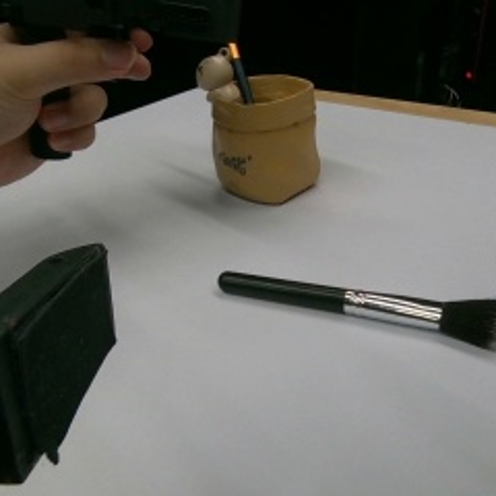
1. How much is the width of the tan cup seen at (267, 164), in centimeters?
7.5 centimeters
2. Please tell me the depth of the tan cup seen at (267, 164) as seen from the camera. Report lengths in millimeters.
318 millimeters
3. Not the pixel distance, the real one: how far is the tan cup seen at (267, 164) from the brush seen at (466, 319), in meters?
0.174 meters
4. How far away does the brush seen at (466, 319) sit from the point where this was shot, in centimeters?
19.7 centimeters
